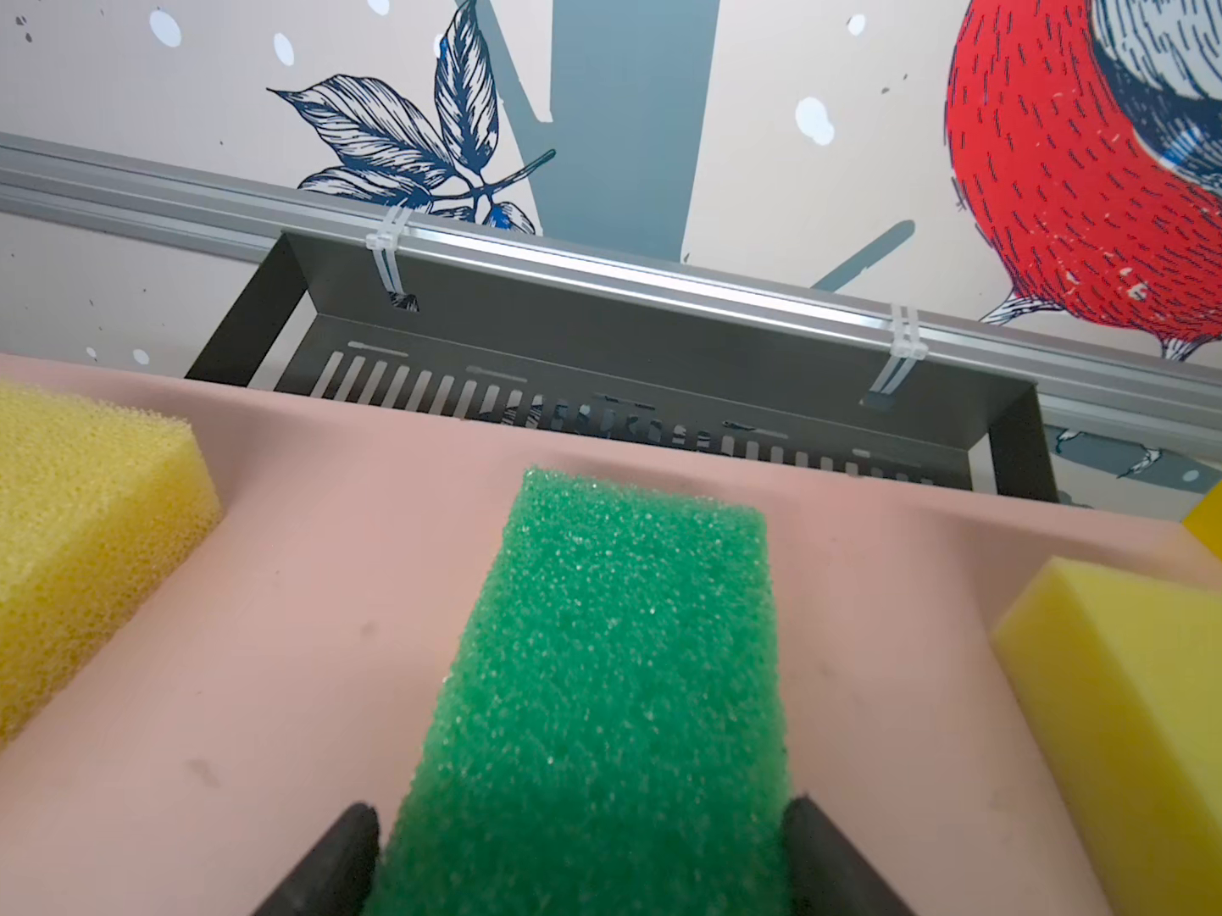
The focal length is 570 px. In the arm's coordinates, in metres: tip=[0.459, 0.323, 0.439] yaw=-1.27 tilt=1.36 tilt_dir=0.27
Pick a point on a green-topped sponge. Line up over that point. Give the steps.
Green-topped sponge: pixel (580, 880)
Spot straight below the gripper: (575, 826)
Offset right in the picture ≈ 0.000 m
Offset up in the picture ≈ -0.009 m
Picture right, in the arm's axes = (cos(yaw), sin(yaw)) = (cos(-1.27), sin(-1.27)) = (0.296, -0.955)
Picture up, in the arm's axes = (-sin(yaw), cos(yaw)) = (0.955, 0.296)
Move = offset right * picture right + offset up * picture up = 0.000 * (0.296, -0.955) + (-0.009) * (0.955, 0.296) = (-0.009, -0.003) m
Target = tip + move = (0.459, 0.323) + (-0.009, -0.003) = (0.450, 0.320) m
Length of the move = sqrt((-0.009)^2 + (-0.003)^2) = 0.009 m
Already lined up (within 0.02 m)? 0.009 < 0.02, so yes
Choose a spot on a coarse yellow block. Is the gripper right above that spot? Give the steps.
Coarse yellow block: pixel (1208, 707)
Spot straight below the gripper: (575, 826)
Offset right in the picture ≈ 0.127 m
Offset up in the picture ≈ 0.022 m
Picture right, in the arm's axes = (cos(yaw), sin(yaw)) = (cos(-1.27), sin(-1.27)) = (0.296, -0.955)
Picture up, in the arm's axes = (-sin(yaw), cos(yaw)) = (0.955, 0.296)
Move = offset right * picture right + offset up * picture up = 0.127 * (0.296, -0.955) + 0.022 * (0.955, 0.296) = (0.059, -0.115) m
Target = tip + move = (0.459, 0.323) + (0.059, -0.115) = (0.518, 0.208) m
Length of the move = sqrt(0.059^2 + (-0.115)^2) = 0.129 m
Lined up (within 0.02 m)? 0.129 >= 0.02, so no
